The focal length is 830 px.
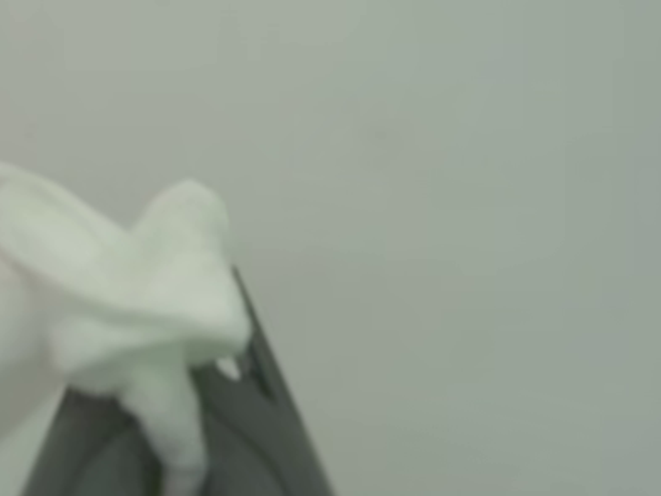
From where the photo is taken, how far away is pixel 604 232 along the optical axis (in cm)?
32.9

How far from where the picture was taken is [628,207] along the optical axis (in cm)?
32.7

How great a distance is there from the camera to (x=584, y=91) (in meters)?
0.313

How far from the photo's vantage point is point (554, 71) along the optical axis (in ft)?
1.018

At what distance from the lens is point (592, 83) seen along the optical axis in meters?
0.312

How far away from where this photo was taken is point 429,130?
1.031 ft
